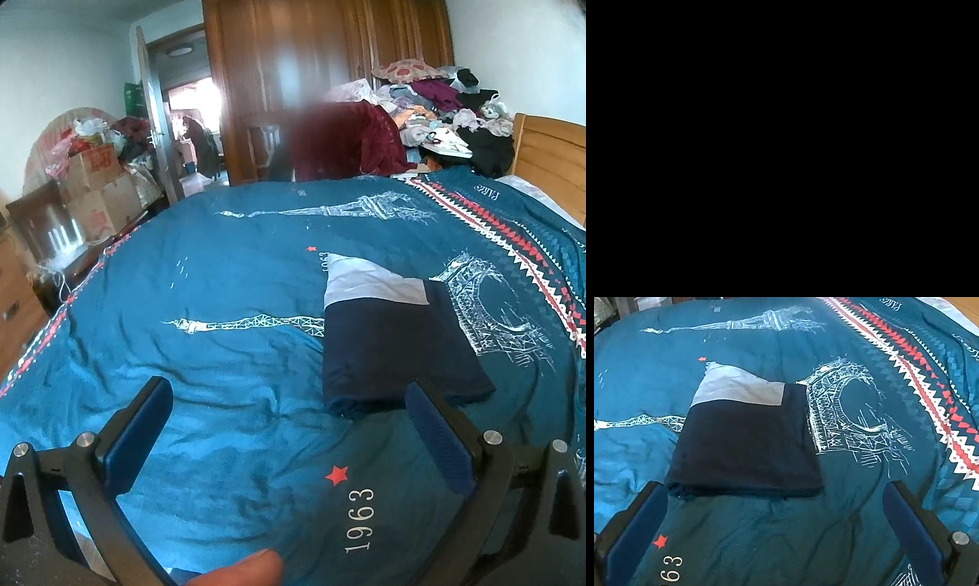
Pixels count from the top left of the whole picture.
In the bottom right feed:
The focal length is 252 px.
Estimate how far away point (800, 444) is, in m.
0.46
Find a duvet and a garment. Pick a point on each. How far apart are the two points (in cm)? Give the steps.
Duvet: at (858, 524), depth ~ 33.7 cm
Garment: at (748, 442), depth ~ 45.1 cm
Difference in the image plane ~ 20.7 cm
Depth difference = 45.1 - 33.7 = 11.4 cm
Total distance = sqrt(difference in the image plane**2 + depth difference**2) = sqrt(20.7**2 + 11.4**2) = 23.6 cm
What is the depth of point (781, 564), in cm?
30.0
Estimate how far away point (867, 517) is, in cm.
34.2
